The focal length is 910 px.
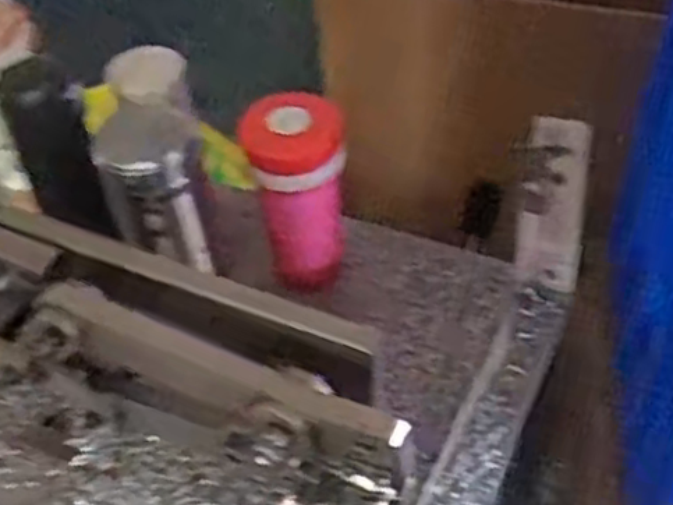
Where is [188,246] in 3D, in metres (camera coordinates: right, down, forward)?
(-0.109, -0.005, 0.667)

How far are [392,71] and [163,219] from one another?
912mm

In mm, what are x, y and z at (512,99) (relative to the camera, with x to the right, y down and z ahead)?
(272, -236, 1418)

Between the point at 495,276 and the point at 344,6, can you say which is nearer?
the point at 495,276

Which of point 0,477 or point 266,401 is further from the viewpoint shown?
point 0,477

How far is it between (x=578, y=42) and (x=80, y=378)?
90.4 cm

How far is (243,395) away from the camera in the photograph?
1.576 feet

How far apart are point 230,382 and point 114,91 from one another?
1.124 feet

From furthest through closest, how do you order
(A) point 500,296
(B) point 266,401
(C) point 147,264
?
(A) point 500,296 → (C) point 147,264 → (B) point 266,401

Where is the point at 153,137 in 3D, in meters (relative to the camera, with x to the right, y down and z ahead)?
(-0.125, -0.078, 0.618)

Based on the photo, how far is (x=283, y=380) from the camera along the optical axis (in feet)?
1.584

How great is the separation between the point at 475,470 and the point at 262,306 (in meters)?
0.240

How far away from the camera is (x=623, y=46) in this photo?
1227mm

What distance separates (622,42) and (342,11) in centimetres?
41.4

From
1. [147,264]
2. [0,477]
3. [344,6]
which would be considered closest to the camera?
[147,264]

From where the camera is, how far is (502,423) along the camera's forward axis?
0.688m

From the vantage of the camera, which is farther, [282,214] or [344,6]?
[344,6]

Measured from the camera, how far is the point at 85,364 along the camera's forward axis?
58.5 cm

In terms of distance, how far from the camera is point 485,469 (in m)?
0.658

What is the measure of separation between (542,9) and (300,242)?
614mm

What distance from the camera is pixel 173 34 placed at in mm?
2698

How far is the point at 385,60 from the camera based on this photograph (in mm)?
1462

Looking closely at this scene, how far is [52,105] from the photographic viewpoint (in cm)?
67.8
